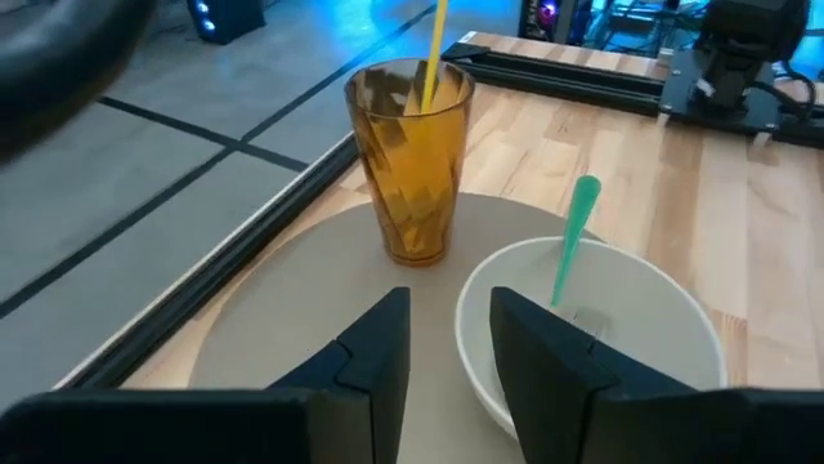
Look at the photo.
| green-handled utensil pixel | (574, 239) |
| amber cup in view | yes |
